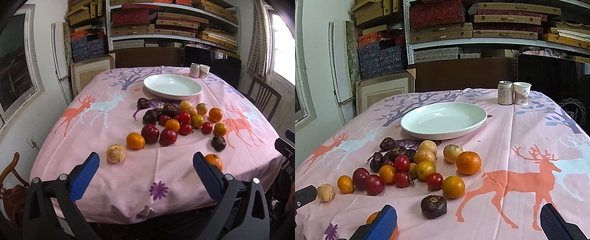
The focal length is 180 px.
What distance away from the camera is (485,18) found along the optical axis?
4.154 feet

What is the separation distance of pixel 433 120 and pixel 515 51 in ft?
3.994

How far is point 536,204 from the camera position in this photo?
0.737ft

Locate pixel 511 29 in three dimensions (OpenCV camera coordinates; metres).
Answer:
(0.532, -0.786, 1.285)

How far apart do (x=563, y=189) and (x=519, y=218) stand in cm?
10.6

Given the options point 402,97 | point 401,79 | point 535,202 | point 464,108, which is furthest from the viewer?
point 401,79

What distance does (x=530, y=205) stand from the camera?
0.224m

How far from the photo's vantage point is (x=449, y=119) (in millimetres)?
574

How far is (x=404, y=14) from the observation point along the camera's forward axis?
1.402 m

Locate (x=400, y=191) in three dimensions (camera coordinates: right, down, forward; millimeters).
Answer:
(-81, 126, 303)

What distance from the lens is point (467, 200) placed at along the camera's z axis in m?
0.257

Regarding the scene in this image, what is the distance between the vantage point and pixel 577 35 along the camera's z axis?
3.491 feet

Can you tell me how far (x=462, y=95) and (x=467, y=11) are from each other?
3.511 ft

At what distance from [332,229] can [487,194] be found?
0.268 m

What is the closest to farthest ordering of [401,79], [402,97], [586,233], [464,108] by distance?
[586,233]
[464,108]
[402,97]
[401,79]

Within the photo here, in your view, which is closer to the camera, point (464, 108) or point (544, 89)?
point (464, 108)

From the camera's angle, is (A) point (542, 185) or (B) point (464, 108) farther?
(B) point (464, 108)

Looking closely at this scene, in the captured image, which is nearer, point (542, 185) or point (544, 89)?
point (542, 185)

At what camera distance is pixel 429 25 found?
1.337 meters

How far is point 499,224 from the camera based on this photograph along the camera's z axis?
0.664 ft

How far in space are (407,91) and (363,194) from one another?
1.327m

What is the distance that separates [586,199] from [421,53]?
1.598 meters

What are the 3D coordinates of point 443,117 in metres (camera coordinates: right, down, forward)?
(0.003, -0.008, 0.601)
